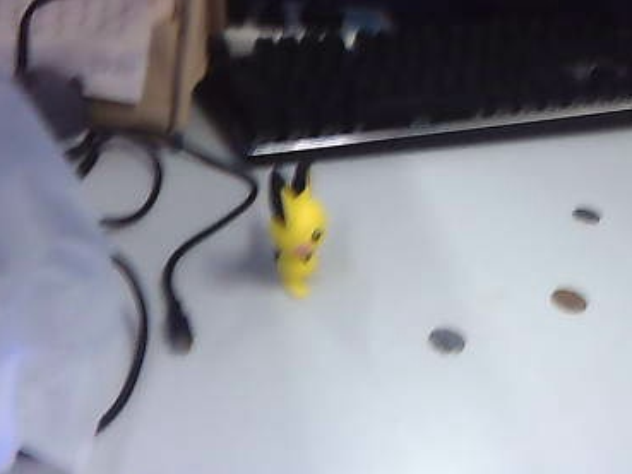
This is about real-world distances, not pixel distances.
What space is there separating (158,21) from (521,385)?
1.103 feet

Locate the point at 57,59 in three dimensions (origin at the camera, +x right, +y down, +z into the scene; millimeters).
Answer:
(-168, -117, 529)

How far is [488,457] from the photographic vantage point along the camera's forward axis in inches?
13.21

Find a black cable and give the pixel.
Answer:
(178, 320)

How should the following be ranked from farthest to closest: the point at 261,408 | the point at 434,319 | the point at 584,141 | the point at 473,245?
the point at 584,141
the point at 473,245
the point at 434,319
the point at 261,408

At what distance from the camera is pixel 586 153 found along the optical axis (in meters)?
0.588

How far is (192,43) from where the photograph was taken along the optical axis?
0.544 meters

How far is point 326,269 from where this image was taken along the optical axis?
44.0cm

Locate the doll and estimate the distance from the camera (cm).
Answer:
(295,238), 39.6 cm

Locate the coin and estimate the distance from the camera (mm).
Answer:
(569,302), 427 mm

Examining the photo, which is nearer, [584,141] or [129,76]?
[129,76]

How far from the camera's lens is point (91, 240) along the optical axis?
386 millimetres

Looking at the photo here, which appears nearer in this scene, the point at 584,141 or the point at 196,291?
the point at 196,291

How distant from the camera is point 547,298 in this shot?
1.409 ft

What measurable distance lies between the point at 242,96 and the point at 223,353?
221 mm

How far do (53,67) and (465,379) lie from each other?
1.112 ft

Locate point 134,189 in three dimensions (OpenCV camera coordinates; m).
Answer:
(-0.111, -0.030, 0.494)

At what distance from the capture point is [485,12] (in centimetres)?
71.9

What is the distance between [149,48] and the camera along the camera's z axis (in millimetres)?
531

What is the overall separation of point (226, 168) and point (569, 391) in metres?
0.264
